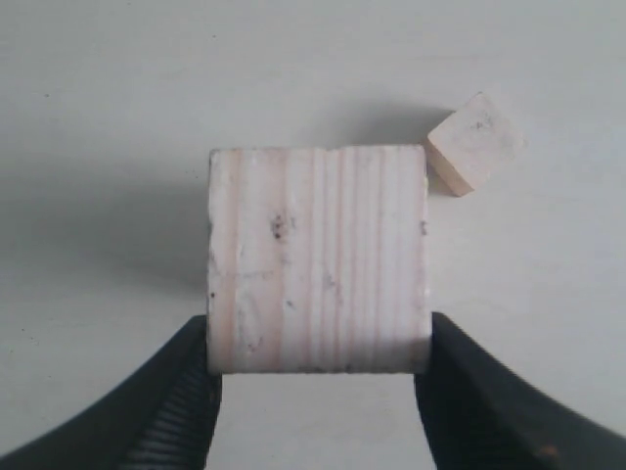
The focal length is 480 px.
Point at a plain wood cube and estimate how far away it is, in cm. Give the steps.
Pixel: (476, 139)
Opposite edges: (437, 173), (505, 117)
Size in the image = sqrt((505 - 437)^2 + (173 - 117)^2) = 88 px
Real size: about 4.7 cm
Distance from the camera = focal length * real size / size in the image = 480 * 4.7 / 88 = 25.6 cm
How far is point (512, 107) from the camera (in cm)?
29.5
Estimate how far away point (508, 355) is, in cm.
28.3
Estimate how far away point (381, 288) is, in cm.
9.8
